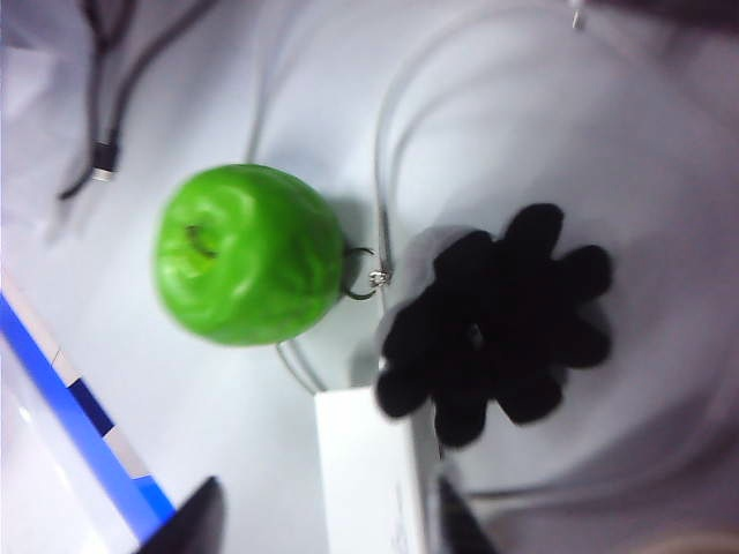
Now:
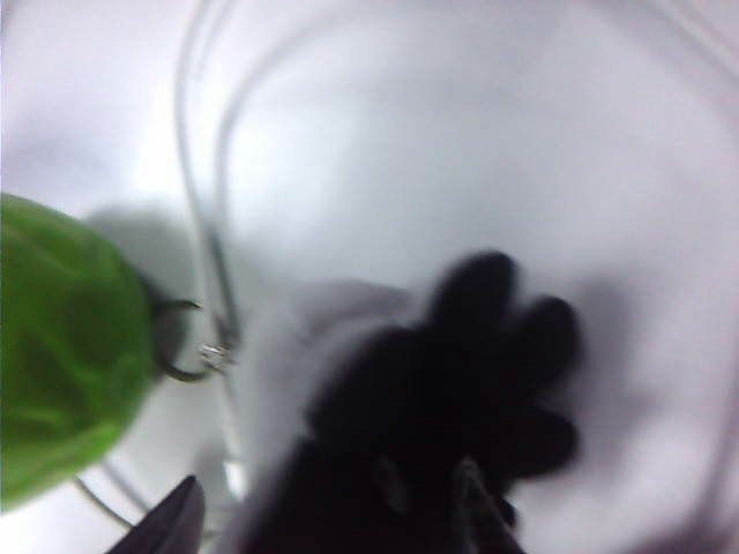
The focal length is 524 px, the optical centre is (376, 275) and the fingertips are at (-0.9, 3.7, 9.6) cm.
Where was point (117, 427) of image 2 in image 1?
[320, 306]
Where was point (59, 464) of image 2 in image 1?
[293, 312]
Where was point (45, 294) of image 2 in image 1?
[303, 217]
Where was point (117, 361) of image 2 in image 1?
[329, 265]
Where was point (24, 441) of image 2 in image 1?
[281, 289]
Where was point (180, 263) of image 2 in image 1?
[363, 226]
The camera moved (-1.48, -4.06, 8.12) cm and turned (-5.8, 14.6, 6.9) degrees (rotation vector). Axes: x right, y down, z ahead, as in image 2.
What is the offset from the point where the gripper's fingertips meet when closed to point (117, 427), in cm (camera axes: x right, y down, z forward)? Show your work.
Match in image 1: (320, 306)
Lens distortion: small
Corrected for the turn = (320, 306) rotated by (5.8, -14.6, -6.9) degrees = (180, 268)
Shift in y = 268 - 427 = -159 px
Pixels from centre = 268 - 275 = -7 px
Depth = (focal length · move down - pixels from centre · move ahead) / shift = (524 · (-4.06) - (-7) · 8.12) / (-159) = (-2127.44 - (-56.84)) / (-159) = -2070.6 / (-159) = 13.0 cm
Right of the camera = (x - centre x) · depth / focal length = (117 - 376) · 13.0 / 524 = -6.4 cm
Down from the camera = (y - centre y) · depth / focal length = (427 - 275) · 13.0 / 524 = 3.8 cm
Offset = (right, down, depth) - fingertips = (-6.4, 3.8, 13.0) - (-0.9, 3.7, 9.6) = (-5.5, 0.1, 3.4) cm
Would closing now pinch that exact spot? no
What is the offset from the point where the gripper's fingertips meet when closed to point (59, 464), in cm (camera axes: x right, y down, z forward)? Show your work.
Match in image 1: (293, 312)
Lens distortion: small
Corrected for the turn = (293, 312) rotated by (5.8, -14.6, -6.9) degrees = (150, 278)
Shift in y = 278 - 464 = -186 px
Pixels from centre = 278 - 275 = 3 px
Depth = (focal length · move down - pixels from centre · move ahead) / shift = (524 · (-4.06) - 3 · 8.12) / (-186) = (-2127.44 - 24.36) / (-186) = -2151.8 / (-186) = 11.6 cm
Right of the camera = (x - centre x) · depth / focal length = (59 - 376) · 11.6 / 524 = -7.0 cm
Down from the camera = (y - centre y) · depth / focal length = (464 - 275) · 11.6 / 524 = 4.2 cm
Offset = (right, down, depth) - fingertips = (-7.0, 4.2, 11.6) - (-0.9, 3.7, 9.6) = (-6.1, 0.5, 2.0) cm
Would closing now pinch that exact spot? no
